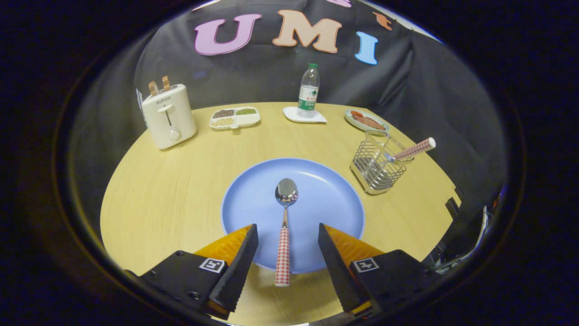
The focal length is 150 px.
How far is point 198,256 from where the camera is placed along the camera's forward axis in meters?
0.065

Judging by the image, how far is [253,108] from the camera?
0.478 meters

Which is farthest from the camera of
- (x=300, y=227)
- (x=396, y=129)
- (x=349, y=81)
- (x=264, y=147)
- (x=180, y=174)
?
(x=349, y=81)

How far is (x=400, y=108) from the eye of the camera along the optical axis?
82.9cm

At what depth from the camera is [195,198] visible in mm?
208

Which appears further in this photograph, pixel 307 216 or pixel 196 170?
pixel 196 170

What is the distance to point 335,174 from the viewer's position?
24.7 centimetres

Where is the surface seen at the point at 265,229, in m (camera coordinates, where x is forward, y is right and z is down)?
(0.183, -0.038, 0.094)

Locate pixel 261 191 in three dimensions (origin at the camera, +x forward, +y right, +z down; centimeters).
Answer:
(23.0, -5.1, 4.1)

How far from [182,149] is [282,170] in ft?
0.887

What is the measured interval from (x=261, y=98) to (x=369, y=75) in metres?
0.658

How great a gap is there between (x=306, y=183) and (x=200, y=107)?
69.8 centimetres

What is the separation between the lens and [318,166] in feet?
0.853

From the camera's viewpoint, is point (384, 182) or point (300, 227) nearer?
point (300, 227)

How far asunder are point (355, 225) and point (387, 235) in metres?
0.078

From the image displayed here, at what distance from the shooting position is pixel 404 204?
0.795 feet

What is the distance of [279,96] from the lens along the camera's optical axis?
2.142 ft

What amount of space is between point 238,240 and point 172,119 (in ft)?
1.161

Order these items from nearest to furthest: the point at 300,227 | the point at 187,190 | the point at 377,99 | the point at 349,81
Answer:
1. the point at 300,227
2. the point at 187,190
3. the point at 349,81
4. the point at 377,99

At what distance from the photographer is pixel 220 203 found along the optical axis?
211 millimetres

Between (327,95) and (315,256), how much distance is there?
81.9 cm

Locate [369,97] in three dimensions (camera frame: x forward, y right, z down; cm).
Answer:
(73.9, 48.1, -52.0)

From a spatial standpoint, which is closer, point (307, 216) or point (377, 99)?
point (307, 216)
